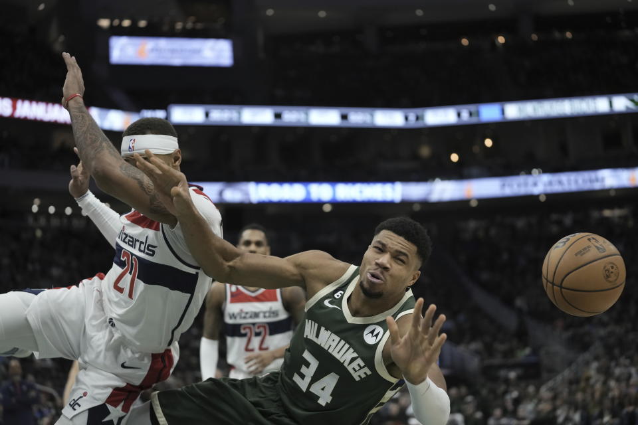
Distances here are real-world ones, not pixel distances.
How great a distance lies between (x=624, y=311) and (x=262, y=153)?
1758cm

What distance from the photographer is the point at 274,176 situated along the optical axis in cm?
2736

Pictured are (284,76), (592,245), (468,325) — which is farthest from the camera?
(284,76)

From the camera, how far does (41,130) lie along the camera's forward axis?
2822cm

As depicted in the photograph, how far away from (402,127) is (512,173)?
4.68 metres

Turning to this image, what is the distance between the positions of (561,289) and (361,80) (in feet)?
92.3

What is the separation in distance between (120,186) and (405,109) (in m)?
26.3

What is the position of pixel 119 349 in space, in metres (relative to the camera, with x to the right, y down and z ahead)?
(-1.13, 0.78, 4.15)

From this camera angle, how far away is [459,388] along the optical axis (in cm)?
1697

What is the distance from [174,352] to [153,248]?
2.62 ft

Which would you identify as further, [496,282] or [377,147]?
[377,147]

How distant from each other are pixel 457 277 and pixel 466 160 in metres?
7.75

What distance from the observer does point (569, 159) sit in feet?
101

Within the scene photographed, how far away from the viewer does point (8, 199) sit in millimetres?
27188

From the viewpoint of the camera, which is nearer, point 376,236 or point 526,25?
point 376,236

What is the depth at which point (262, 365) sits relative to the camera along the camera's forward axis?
6.36m

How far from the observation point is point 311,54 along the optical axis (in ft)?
113

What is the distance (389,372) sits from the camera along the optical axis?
12.8 feet

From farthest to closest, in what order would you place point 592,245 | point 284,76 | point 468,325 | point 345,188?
point 284,76 > point 345,188 > point 468,325 > point 592,245

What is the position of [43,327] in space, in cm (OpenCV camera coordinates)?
(-160, 67, 426)

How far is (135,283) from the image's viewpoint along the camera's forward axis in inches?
159

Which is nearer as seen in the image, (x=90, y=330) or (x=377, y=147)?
(x=90, y=330)

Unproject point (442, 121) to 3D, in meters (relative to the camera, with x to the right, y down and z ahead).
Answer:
(4.89, -3.58, 28.84)
